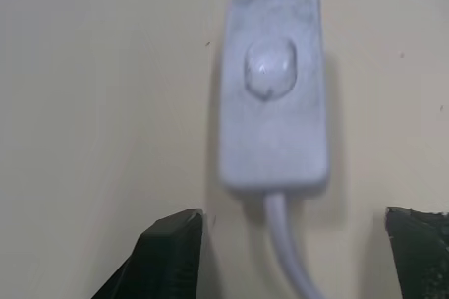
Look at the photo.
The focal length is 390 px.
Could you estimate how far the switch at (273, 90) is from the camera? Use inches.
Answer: 3.6 inches
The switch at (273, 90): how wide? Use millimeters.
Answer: 13 millimeters
